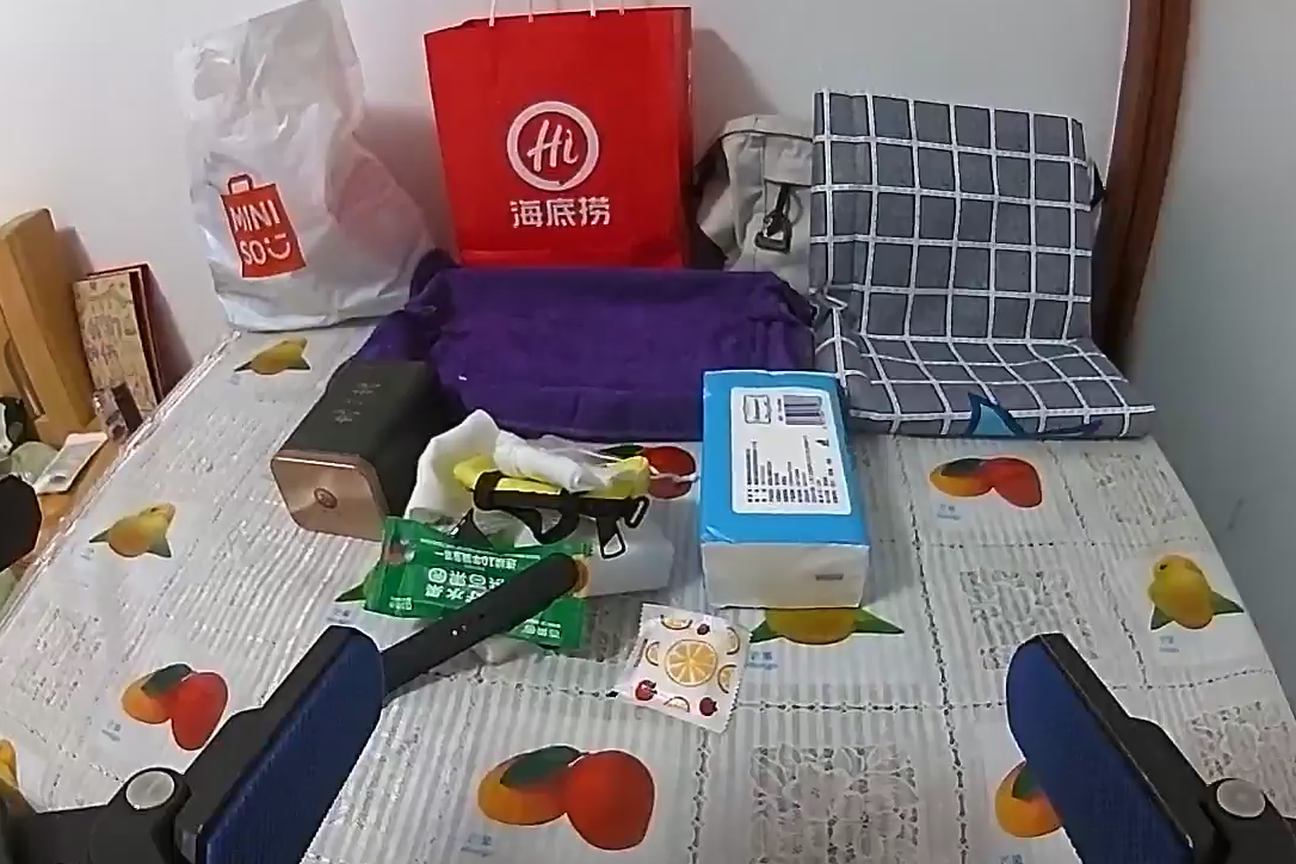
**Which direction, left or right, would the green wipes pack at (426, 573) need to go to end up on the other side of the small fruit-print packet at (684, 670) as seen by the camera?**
right

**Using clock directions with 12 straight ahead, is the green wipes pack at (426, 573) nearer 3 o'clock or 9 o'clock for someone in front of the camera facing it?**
3 o'clock

